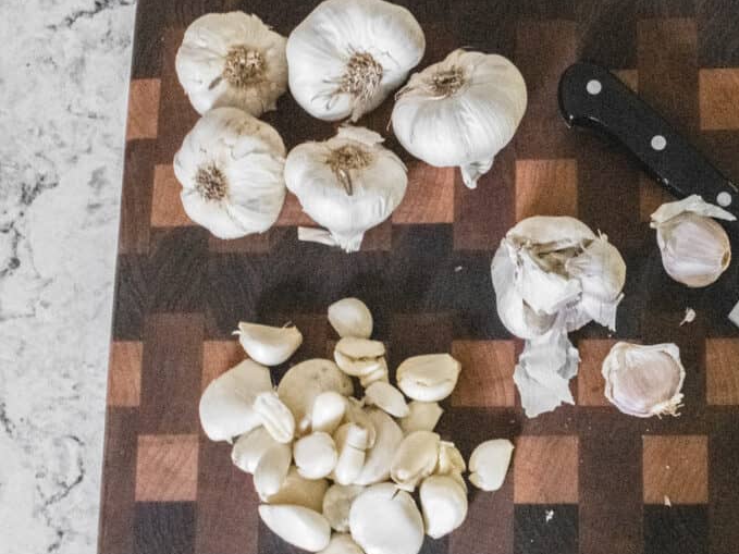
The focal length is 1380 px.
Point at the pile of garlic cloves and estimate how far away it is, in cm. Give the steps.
Location: (348, 445)
Edges: (232, 367), (459, 524)
Size in the image = √((459 − 232)² + (524 − 367)²) = 276 px
Real size ≈ 12.3 cm
Depth = focal length × real size ÷ size in the image = 1380 × 12.3 ÷ 276 = 61.5 cm
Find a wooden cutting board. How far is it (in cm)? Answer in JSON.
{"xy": [598, 476], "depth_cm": 63.2}
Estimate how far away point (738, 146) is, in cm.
64.4
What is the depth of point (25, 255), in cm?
68.5
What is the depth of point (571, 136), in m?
0.645
